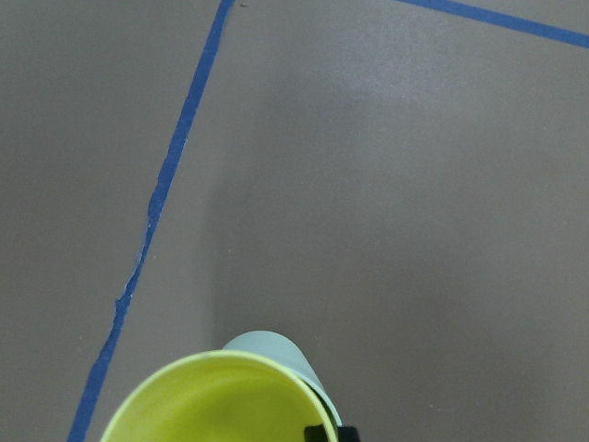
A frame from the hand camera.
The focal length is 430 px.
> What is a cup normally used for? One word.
Drinking
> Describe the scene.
A bright yellow-green round object, which looks like a cup, is close to the camera at the bottom of the view, partly hiding a pale, cup-like object behind it. Blue tape lines run along the left side and across the top right corner of a plain grey surface. The rest of the surface is empty.
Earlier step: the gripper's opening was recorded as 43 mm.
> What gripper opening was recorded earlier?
The recorded gripper opening was 43 mm.
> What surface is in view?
It is a plain grey surface marked with strips of blue tape.
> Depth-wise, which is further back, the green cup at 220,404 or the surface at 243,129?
The surface at 243,129.
